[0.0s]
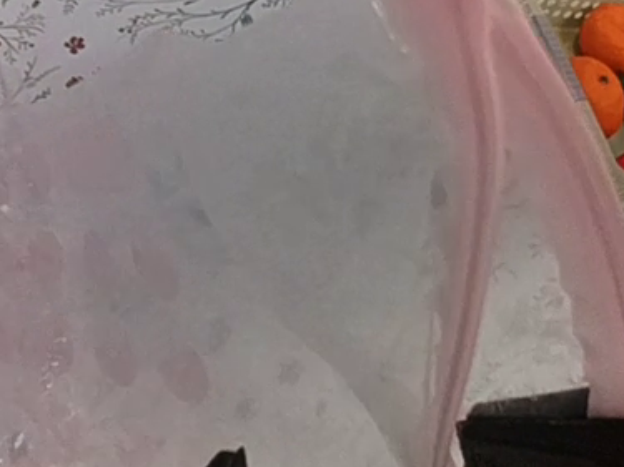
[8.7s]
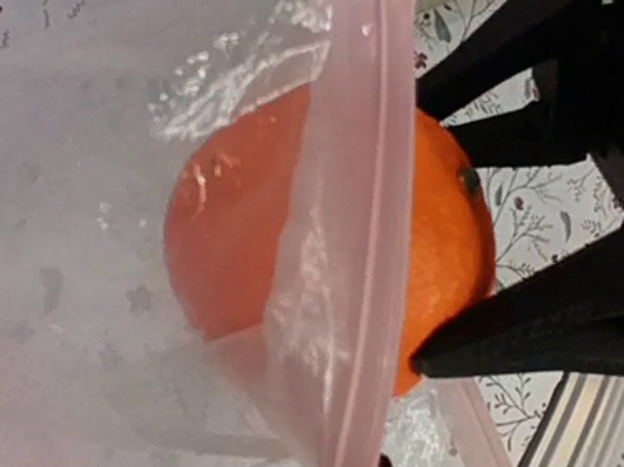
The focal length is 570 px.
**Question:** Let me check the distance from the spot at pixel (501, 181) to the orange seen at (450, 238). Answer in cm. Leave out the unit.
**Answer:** 34.9

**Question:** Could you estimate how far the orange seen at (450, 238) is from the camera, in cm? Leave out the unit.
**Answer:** 11.0

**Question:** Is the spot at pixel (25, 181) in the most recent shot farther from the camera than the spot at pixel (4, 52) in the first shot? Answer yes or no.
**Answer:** no

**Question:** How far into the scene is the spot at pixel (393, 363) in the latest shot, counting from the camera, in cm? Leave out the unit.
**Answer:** 8.9

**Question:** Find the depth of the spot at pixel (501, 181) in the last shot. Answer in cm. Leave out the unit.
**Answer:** 43.4

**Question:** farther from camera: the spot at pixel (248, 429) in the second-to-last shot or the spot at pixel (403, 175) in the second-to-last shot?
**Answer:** spot at pixel (403, 175) in the second-to-last shot

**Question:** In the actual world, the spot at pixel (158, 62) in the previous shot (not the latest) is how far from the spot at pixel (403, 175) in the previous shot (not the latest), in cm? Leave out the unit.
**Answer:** 20.3

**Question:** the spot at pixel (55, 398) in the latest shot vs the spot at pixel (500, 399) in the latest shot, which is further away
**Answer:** spot at pixel (500, 399) in the latest shot

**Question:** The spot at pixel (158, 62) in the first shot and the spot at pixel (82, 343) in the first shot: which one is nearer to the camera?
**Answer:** spot at pixel (82, 343) in the first shot

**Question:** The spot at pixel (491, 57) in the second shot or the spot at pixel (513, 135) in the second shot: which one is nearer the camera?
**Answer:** spot at pixel (491, 57) in the second shot

